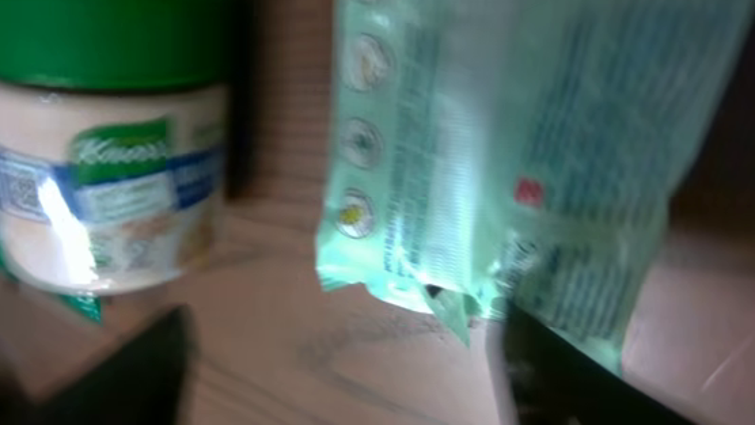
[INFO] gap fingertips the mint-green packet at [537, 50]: 2.8in
